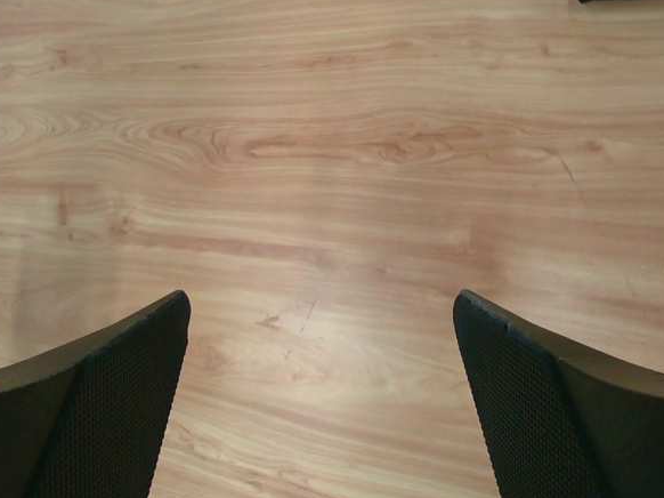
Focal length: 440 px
For the spot at pixel [383, 463] versus the spot at pixel [629, 328], closer to the camera is the spot at pixel [629, 328].
For the spot at pixel [542, 207] versus the spot at pixel [264, 152], closer to the camera is the spot at pixel [542, 207].
As the crow flies, the spot at pixel [399, 407] to the spot at pixel [629, 328] is 174 mm.
In this image, the depth of the spot at pixel [520, 5] is roughly 342 mm.
